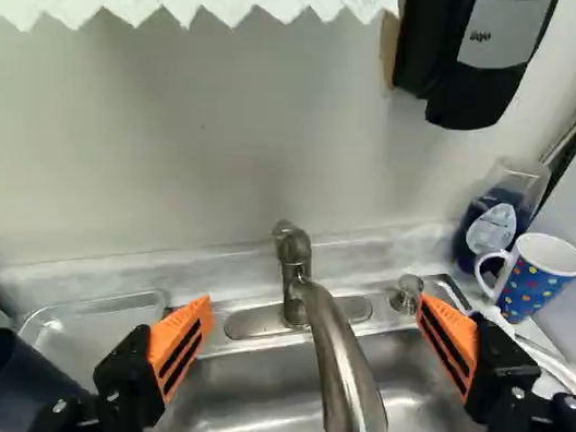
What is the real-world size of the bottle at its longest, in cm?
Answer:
About 20.6 centimetres.
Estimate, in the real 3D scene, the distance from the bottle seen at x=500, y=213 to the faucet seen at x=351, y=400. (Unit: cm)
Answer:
About 37.1 centimetres.
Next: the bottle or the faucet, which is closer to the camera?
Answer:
The faucet.
